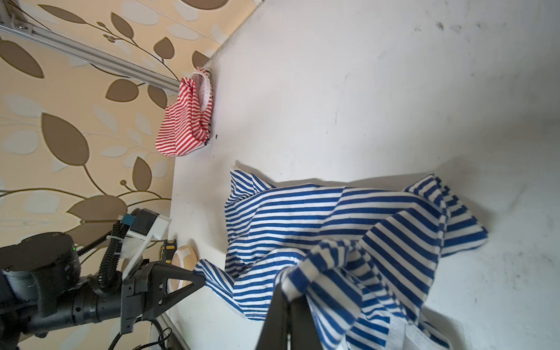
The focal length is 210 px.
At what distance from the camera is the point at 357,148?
0.764ft

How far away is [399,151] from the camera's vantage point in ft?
0.656

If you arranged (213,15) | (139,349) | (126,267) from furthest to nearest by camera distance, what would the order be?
(213,15), (126,267), (139,349)

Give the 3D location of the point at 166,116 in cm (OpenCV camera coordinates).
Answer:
(-34.4, -16.8, 65.2)

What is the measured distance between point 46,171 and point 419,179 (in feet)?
2.917

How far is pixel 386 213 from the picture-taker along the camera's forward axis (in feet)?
0.589

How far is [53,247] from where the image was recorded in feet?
0.924

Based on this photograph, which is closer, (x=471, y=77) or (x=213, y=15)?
(x=471, y=77)

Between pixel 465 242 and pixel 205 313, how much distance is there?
49.0cm

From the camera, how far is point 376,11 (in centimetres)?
23.5

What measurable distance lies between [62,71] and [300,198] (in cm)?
82.6

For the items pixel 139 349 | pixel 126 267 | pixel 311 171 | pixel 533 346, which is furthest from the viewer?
pixel 126 267

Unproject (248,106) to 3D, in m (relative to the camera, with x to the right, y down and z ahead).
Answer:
(-0.061, -0.128, 0.422)

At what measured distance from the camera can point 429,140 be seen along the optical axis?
182 millimetres

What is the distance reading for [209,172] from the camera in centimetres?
52.9

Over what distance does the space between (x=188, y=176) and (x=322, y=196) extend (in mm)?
509

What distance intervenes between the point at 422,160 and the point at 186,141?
1.654ft

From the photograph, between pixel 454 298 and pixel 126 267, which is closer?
pixel 454 298

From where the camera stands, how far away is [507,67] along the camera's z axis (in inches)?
5.88

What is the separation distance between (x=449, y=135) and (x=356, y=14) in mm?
181

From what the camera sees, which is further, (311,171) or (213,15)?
(213,15)

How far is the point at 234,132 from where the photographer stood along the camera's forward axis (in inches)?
17.92

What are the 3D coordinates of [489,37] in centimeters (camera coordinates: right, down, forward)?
(16.6, -10.2, 15.8)
